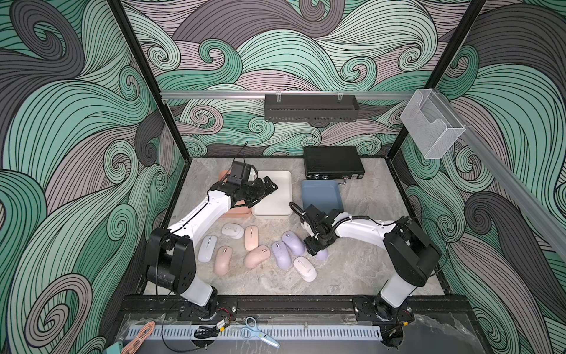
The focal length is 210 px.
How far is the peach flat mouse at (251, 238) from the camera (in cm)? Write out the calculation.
Edges: (251, 225), (251, 250)
Physical size: about 10.2 cm
Apparent size = 250 - 225 = 25 px
Distance = focal length * physical size / apparent size = 210 * 10.2 / 25 = 85.7 cm
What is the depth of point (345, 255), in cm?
87.8
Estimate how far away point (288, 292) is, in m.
0.789
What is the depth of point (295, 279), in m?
0.820
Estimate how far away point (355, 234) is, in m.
0.580
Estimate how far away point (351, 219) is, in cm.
59.5
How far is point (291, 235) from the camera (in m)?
0.904
